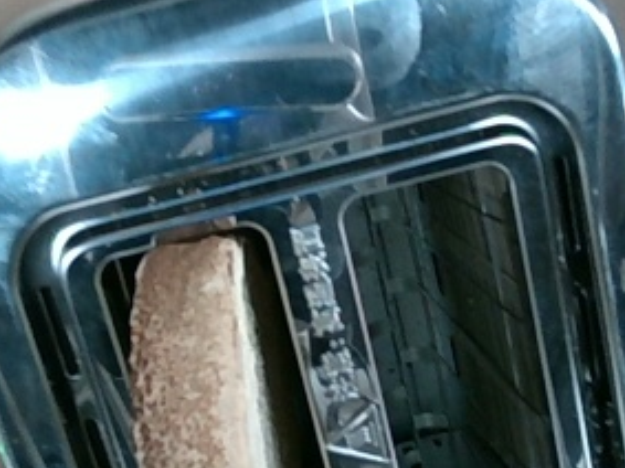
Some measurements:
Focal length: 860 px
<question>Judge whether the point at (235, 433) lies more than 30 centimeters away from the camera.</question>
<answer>no</answer>
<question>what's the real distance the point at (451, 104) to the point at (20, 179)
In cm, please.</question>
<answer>8.8</answer>
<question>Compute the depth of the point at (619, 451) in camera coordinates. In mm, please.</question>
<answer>199</answer>
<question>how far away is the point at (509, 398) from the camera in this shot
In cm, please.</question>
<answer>21.3</answer>
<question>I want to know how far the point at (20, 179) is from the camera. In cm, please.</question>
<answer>16.9</answer>
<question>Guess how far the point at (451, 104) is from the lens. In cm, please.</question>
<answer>17.4</answer>
